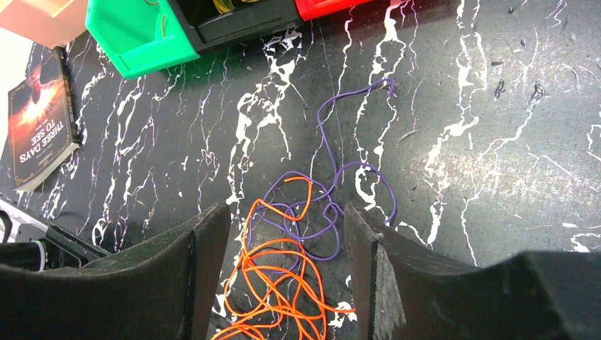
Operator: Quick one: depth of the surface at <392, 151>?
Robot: 23.5 centimeters.
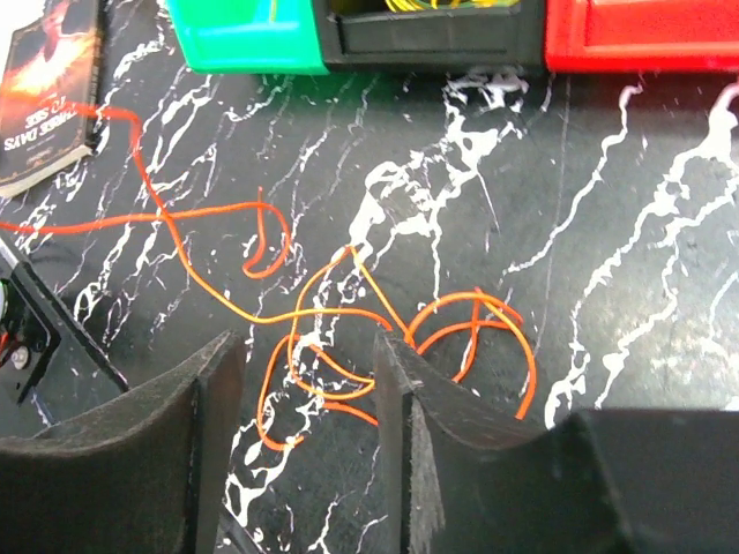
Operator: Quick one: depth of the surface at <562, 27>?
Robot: 20.7 centimeters.
